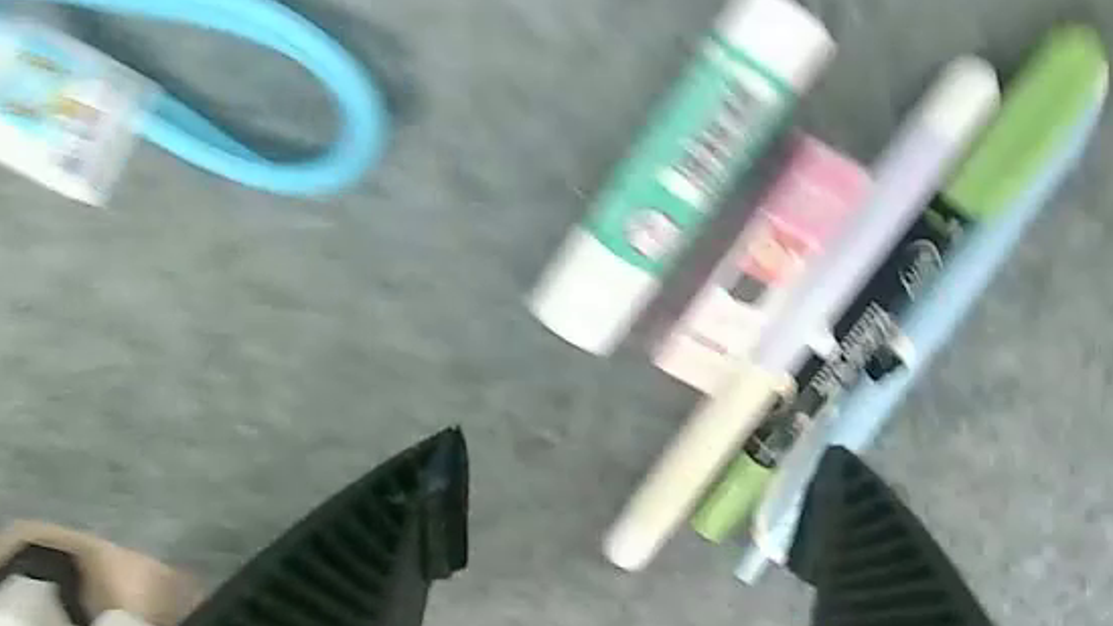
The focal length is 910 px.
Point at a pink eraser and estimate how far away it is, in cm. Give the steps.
Position in the image: (773, 248)
Edge pixels: (681, 381), (840, 154)
Apparent size = √((840 − 681)² + (381 − 154)²) = 277 px
True size ≈ 6.0 cm
Distance = focal length × true size / apparent size = 910 × 6.0 / 277 = 19.7 cm
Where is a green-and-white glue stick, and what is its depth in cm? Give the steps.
Position in the image: (684, 169)
Edge pixels: (566, 339), (795, 2)
Apparent size = √((795 − 566)² + (339 − 2)²) = 407 px
True size ≈ 8.3 cm
Distance = focal length × true size / apparent size = 910 × 8.3 / 407 = 18.6 cm
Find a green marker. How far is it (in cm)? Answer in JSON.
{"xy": [970, 189], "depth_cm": 19.8}
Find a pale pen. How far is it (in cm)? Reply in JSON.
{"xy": [828, 298], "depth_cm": 20.3}
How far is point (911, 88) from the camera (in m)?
0.20
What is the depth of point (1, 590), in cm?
23.2
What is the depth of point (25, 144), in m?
0.20
